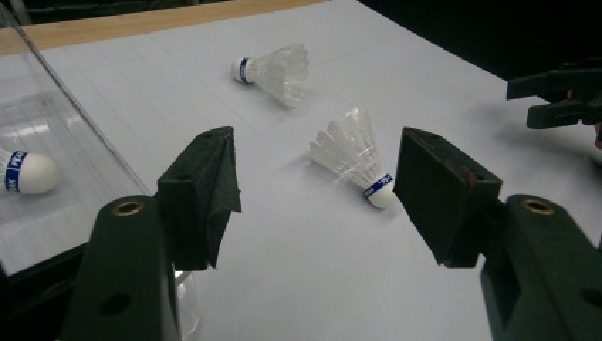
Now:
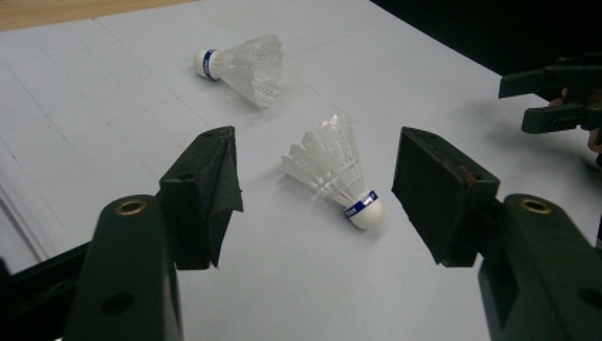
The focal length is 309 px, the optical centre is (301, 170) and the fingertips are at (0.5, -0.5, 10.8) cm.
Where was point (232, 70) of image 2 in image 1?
[264, 74]
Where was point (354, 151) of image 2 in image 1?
[372, 138]
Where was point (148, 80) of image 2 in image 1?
[193, 83]
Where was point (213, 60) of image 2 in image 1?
[249, 66]
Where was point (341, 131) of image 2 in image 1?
[360, 120]
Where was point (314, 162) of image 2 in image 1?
[337, 148]
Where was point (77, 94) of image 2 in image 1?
[136, 94]
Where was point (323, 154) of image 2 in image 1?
[345, 140]
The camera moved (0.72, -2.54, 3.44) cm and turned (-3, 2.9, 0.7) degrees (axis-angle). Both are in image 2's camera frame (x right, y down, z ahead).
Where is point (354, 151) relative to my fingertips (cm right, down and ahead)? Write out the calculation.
Match in image 1: (372, 138)
Lens distortion: small
Corrected for the turn = (372, 138) rotated by (3, -2.9, -0.7) degrees = (356, 121)
Disparity in y = 121 - 151 = -30 px
Pixels from centre = 121 - 170 = -49 px
Depth = (focal length · move down - pixels from centre · move ahead) / disparity = (309 · (-2.54) - (-49) · 3.44) / (-30) = (-784.86 - (-168.56)) / (-30) = -616.3 / (-30) = 20.5 cm
Right of the camera = (x - centre x) · depth / focal length = (354 - 301) · 20.5 / 309 = 3.5 cm
Down from the camera = (y - centre y) · depth / focal length = (151 - 170) · 20.5 / 309 = -1.3 cm
Offset = (right, down, depth) - fingertips = (3.5, -1.3, 20.5) - (0.5, -0.5, 10.8) = (3.0, -0.8, 9.7) cm
Would the fingertips close on that exact spot? no
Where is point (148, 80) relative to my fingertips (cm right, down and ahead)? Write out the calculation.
Match in image 1: (193, 83)
Lens distortion: small
Corrected for the turn = (193, 83) rotated by (3, -2.9, -0.7) degrees = (172, 65)
Disparity in x = 172 - 148 = 24 px
Pixels from centre = 172 - 301 = -129 px
Depth = (focal length · move right - pixels from centre · move ahead) / disparity = (309 · 0.72 - (-129) · 3.44) / 24 = (222.48 - (-443.76)) / 24 = 666.24 / 24 = 27.8 cm
Right of the camera ≈ -13.9 cm
Down from the camera ≈ -8.2 cm
Offset = (right, down, depth) - fingertips = (-13.9, -8.2, 27.8) - (0.5, -0.5, 10.8) = (-14.4, -7.7, 17.0) cm
Would the fingertips close on that exact spot? no
